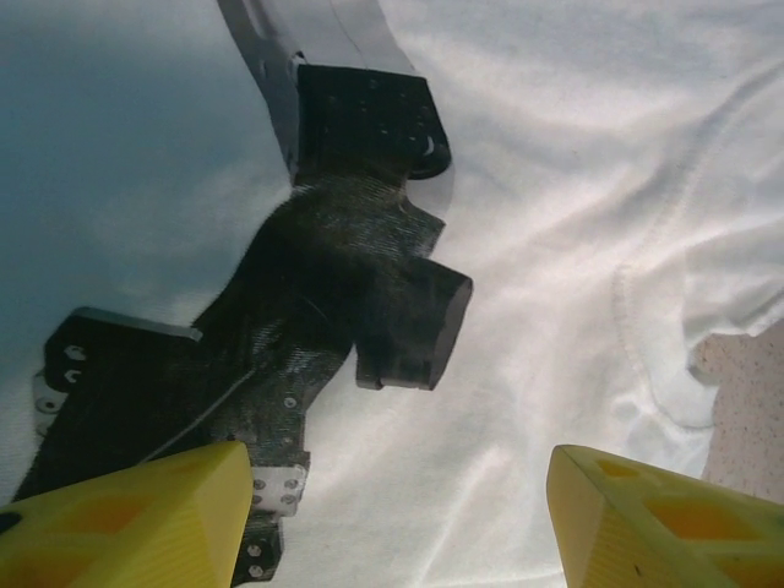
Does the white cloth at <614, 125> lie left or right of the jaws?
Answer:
Right.
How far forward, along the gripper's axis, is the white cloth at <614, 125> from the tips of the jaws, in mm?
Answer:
About 100 mm.
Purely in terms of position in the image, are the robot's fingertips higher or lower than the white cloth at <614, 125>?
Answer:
Lower.
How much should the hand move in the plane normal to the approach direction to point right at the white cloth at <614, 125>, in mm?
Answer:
71 mm right, 51 mm up.
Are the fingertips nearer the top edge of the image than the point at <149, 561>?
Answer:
Yes.
